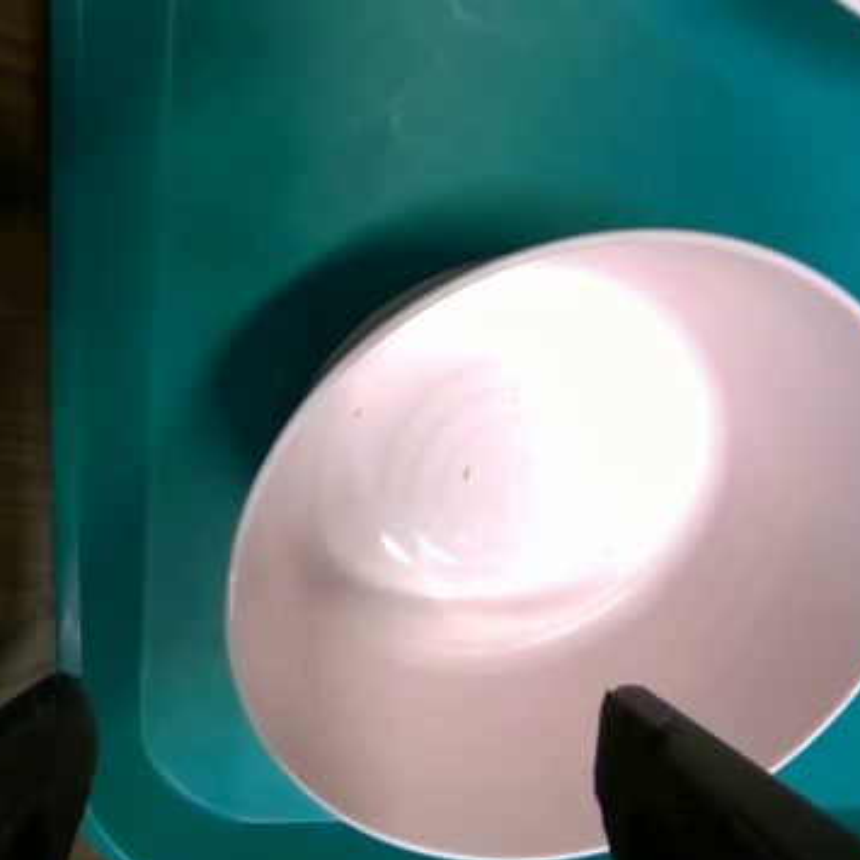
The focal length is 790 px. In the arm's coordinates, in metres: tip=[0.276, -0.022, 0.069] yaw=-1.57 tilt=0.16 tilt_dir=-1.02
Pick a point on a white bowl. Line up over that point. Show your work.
White bowl: at (597, 485)
Going straight down, the gripper lands at: (300, 494)
Offset right in the picture ≈ 0.065 m
Offset up in the picture ≈ -0.005 m
Picture right, in the arm's axes = (cos(yaw), sin(yaw)) = (cos(-1.57), sin(-1.57)) = (0.001, -1.000)
Picture up, in the arm's axes = (-sin(yaw), cos(yaw)) = (1.000, 0.001)
Move = offset right · picture right + offset up · picture up = 0.065 · (0.001, -1.000) + (-0.005) · (1.000, 0.001) = (-0.005, -0.065) m
Target = tip + move = (0.276, -0.022) + (-0.005, -0.065) = (0.271, -0.087) m
Distance to move = √((-0.005)² + (-0.065)²) = 0.065 m
Lined up before the move (within 0.02 m)? 0.065 ≥ 0.02, so no
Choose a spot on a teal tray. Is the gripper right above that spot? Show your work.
Teal tray: at (323, 146)
Going straight down, the gripper lands at: (300, 494)
Offset right in the picture ≈ 0.005 m
Offset up in the picture ≈ 0.063 m
Picture right, in the arm's axes = (cos(yaw), sin(yaw)) = (cos(-1.57), sin(-1.57)) = (0.001, -1.000)
Picture up, in the arm's axes = (-sin(yaw), cos(yaw)) = (1.000, 0.001)
Move = offset right · picture right + offset up · picture up = 0.005 · (0.001, -1.000) + 0.063 · (1.000, 0.001) = (0.063, -0.005) m
Target = tip + move = (0.276, -0.022) + (0.063, -0.005) = (0.339, -0.027) m
Distance to move = √(0.063² + (-0.005)²) = 0.063 m
Lined up (within 0.02 m)? 0.063 ≥ 0.02, so no
